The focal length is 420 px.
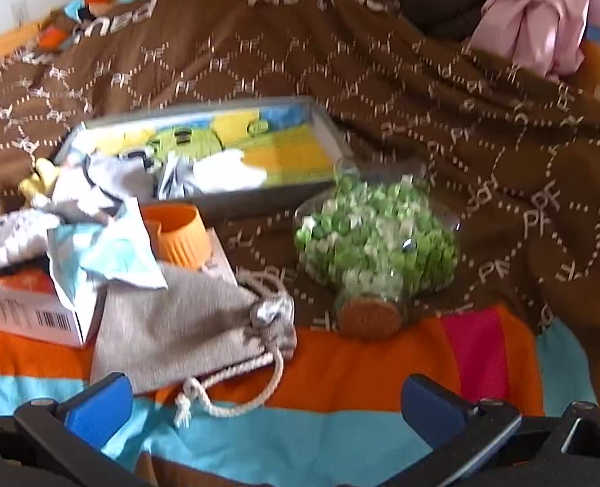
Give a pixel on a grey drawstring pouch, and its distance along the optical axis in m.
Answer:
[182,330], 0.278 m

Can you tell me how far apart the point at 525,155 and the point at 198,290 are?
361 millimetres

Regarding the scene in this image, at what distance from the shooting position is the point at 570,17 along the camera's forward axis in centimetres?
44.4

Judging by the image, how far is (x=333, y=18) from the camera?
0.701 meters

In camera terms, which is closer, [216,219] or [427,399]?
[427,399]

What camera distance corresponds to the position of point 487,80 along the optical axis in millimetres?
528

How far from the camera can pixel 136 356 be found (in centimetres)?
26.5

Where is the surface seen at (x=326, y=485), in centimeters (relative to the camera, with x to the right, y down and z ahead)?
(1.8, 14.0, 21.6)

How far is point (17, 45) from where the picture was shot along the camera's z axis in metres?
0.805

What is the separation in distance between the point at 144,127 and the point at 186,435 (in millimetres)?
482

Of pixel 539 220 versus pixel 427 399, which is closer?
pixel 427 399

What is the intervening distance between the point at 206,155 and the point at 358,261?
30.0 centimetres

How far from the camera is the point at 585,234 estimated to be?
314mm

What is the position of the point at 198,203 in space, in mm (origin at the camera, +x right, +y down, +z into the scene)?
(-97, -39, 396)

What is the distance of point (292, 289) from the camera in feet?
1.176

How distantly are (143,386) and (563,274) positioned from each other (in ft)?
1.070

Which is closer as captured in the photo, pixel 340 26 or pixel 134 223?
pixel 134 223

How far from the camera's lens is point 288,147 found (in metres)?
0.544
